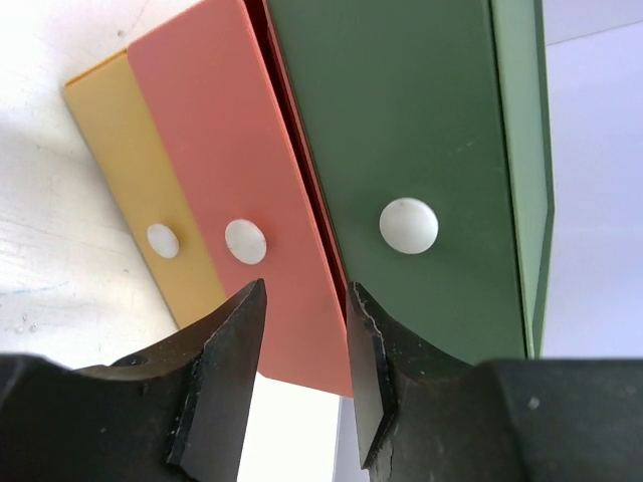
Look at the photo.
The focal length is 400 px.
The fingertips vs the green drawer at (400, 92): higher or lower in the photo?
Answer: The fingertips are lower in the photo.
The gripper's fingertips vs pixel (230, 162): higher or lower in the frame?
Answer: In the frame, the gripper's fingertips appear lower than pixel (230, 162).
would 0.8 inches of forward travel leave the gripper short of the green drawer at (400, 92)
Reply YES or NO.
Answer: YES
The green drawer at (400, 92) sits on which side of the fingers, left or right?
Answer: I'd say right.
